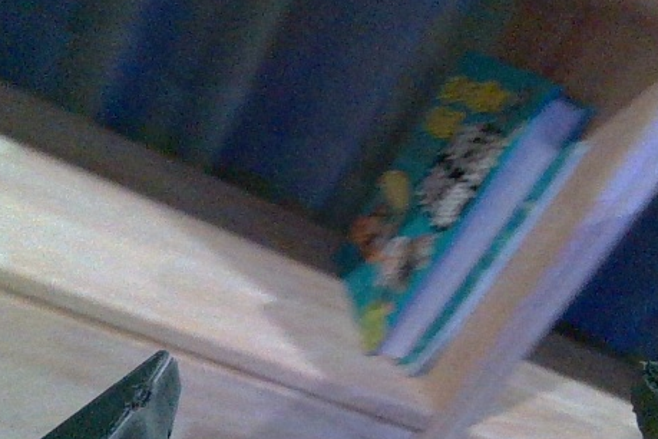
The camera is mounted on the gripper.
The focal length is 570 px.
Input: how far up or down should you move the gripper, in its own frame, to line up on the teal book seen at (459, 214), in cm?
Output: down by 11.6 cm
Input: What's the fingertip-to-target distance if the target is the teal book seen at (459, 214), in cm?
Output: 33.7 cm
